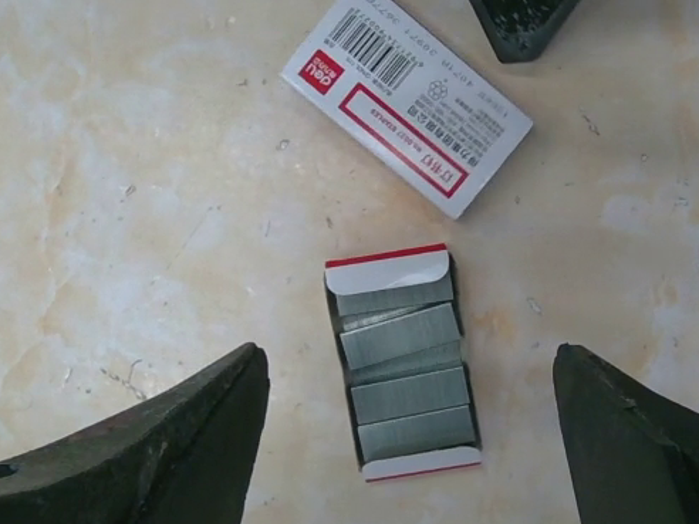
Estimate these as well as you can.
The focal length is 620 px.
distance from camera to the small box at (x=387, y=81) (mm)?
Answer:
182 millimetres
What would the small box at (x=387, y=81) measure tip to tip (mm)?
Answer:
67 millimetres
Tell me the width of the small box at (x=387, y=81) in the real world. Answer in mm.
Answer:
38 millimetres
